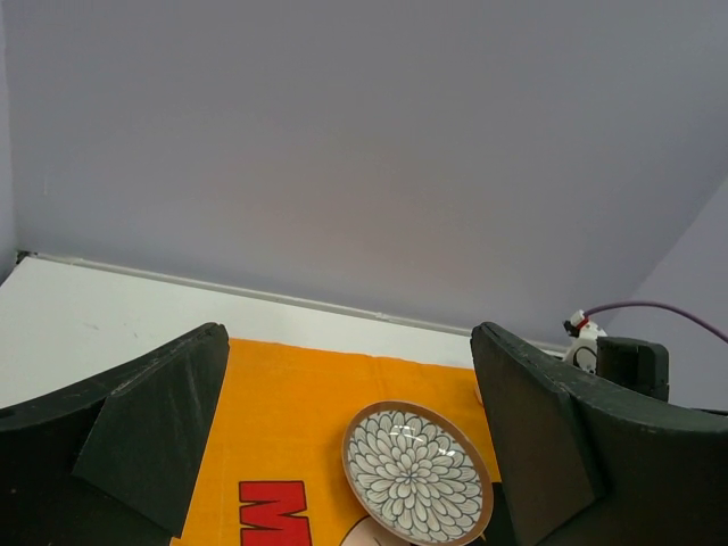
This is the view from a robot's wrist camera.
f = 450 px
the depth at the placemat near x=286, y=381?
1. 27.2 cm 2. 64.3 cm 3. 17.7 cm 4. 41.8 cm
2
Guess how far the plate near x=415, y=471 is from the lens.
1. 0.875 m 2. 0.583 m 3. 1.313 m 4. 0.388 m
2
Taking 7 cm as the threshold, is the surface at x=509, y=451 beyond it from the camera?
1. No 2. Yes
2
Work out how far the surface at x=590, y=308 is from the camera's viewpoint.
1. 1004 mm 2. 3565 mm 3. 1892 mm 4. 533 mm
1
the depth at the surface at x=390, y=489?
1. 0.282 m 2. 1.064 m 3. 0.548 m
3
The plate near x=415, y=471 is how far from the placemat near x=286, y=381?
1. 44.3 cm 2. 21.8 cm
2
